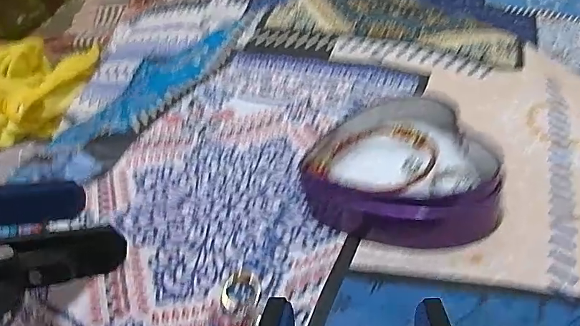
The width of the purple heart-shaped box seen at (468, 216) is 0.10 meters.
